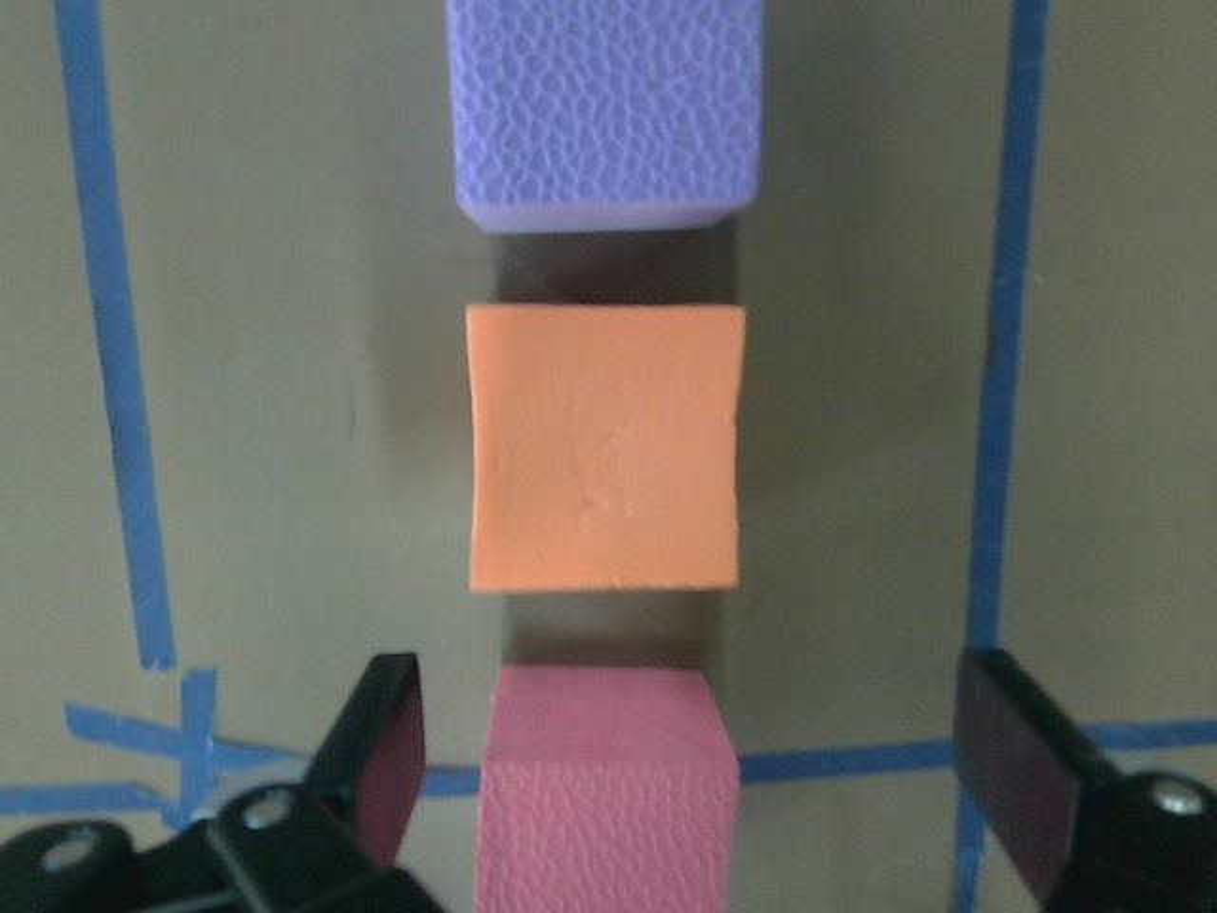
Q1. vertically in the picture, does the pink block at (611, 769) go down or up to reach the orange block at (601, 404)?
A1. up

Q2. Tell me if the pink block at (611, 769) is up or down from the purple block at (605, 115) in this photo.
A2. down

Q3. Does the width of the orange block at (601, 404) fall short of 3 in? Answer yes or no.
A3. yes

